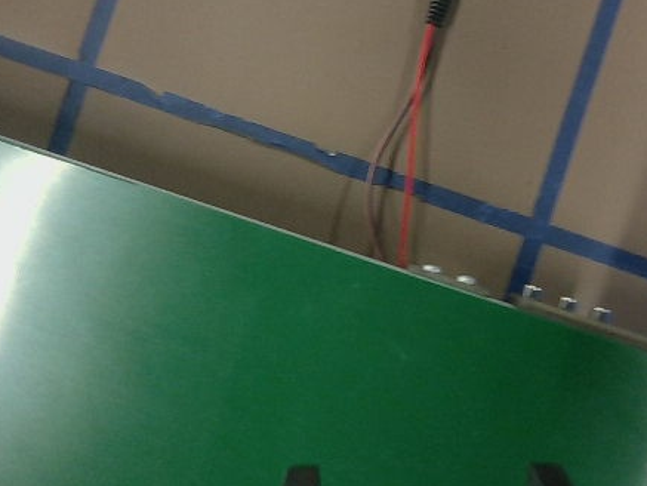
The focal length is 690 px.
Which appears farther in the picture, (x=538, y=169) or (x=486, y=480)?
(x=538, y=169)

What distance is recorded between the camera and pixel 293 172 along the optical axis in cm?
33.4

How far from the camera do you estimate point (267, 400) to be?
26.4cm

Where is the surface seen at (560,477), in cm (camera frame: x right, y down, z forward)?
(5.1, 5.0, 14.4)

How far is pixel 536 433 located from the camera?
25.2cm

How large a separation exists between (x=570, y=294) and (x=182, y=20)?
0.227 metres

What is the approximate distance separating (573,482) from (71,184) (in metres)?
0.222

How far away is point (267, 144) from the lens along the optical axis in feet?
1.099

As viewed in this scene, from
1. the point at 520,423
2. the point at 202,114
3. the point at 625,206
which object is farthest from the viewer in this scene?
the point at 202,114

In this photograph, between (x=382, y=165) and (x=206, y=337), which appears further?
(x=382, y=165)

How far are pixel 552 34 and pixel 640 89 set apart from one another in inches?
1.90

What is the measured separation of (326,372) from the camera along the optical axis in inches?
10.28

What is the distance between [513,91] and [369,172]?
78mm

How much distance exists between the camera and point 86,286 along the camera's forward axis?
272 millimetres

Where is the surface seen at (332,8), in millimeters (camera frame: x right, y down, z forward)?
(4, -112, 330)

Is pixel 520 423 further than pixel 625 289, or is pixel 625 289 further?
pixel 625 289

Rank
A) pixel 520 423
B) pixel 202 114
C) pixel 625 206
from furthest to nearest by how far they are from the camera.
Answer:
1. pixel 202 114
2. pixel 625 206
3. pixel 520 423

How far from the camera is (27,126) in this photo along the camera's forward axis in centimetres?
34.8

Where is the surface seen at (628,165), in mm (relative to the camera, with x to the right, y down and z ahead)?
(143, -37, 315)

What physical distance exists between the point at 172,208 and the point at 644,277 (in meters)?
0.216

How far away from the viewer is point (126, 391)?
27.0 cm

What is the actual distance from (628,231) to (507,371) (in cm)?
11.1

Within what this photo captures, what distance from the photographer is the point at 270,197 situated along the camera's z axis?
33.5 centimetres
